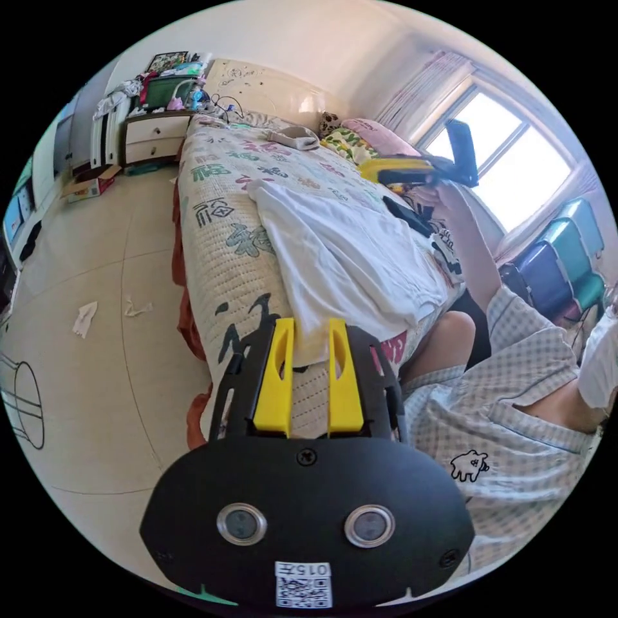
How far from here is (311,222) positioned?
0.901ft

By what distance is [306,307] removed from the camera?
7.36 inches

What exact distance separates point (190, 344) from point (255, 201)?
0.359m

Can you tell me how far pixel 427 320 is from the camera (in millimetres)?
376

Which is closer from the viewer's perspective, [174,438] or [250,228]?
[250,228]

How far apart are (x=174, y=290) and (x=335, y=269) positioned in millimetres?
655

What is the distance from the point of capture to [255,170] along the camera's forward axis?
36.6cm

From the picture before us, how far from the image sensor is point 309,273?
210mm

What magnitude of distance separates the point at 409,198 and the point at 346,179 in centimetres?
105.5

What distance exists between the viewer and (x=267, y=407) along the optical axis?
0.066 metres

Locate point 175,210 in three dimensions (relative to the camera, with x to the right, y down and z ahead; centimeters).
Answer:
(-54.6, -41.7, 52.3)

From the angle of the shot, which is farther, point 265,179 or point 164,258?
point 164,258

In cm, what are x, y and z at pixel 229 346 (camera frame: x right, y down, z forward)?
(-8.2, 3.2, 16.8)

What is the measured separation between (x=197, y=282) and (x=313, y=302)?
152mm

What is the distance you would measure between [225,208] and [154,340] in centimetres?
52.8

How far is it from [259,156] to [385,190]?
0.984 m

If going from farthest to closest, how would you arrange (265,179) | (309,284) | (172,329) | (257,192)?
(172,329)
(265,179)
(257,192)
(309,284)

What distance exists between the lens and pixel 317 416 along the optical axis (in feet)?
0.502

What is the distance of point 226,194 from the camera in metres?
0.261

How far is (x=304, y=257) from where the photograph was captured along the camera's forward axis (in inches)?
8.56

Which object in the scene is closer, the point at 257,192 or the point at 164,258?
the point at 257,192

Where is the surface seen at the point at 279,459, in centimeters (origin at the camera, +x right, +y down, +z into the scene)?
(-1.0, 4.4, 4.4)

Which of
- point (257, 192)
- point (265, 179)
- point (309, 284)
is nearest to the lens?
point (309, 284)
